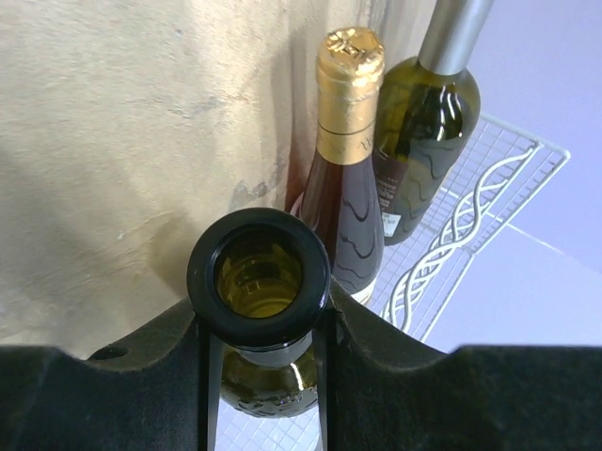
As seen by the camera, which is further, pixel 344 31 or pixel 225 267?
pixel 344 31

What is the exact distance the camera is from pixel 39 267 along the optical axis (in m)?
0.132

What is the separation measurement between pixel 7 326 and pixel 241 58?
0.133 meters

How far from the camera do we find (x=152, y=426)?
0.059 metres

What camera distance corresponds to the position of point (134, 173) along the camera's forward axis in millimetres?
147

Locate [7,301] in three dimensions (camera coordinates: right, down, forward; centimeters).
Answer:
(-9.7, 2.5, 12.7)

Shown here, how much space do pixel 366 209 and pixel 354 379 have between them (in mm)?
195

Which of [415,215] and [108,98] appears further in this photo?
[415,215]

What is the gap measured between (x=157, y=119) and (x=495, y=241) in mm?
695

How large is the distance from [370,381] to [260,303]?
75mm

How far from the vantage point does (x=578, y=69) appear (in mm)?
514

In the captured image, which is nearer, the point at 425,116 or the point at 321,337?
the point at 321,337

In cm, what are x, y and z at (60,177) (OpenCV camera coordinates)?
(-7.4, -1.5, 12.0)

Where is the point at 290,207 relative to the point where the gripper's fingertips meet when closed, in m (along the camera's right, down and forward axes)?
(0.003, -0.032, 0.165)

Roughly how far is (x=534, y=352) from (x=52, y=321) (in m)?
0.167

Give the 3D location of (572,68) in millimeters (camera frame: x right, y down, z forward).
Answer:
(328, -191, 517)

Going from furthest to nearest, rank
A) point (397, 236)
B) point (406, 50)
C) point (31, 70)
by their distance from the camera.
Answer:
point (397, 236) > point (406, 50) > point (31, 70)

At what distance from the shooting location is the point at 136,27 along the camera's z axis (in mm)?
115

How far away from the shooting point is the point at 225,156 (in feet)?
0.643

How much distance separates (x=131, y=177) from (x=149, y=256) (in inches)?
2.02

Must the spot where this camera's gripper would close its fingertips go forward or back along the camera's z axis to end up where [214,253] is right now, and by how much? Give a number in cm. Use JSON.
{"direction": "back", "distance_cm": 4.8}

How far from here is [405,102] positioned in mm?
271

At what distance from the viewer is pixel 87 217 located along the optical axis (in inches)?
5.45

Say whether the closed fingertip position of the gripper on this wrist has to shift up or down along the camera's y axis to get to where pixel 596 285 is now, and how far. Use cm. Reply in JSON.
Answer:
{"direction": "down", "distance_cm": 7.9}

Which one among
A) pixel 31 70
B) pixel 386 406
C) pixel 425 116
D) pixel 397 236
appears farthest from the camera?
pixel 397 236

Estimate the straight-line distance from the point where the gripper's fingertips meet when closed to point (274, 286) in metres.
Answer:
0.021

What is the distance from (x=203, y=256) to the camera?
100 millimetres
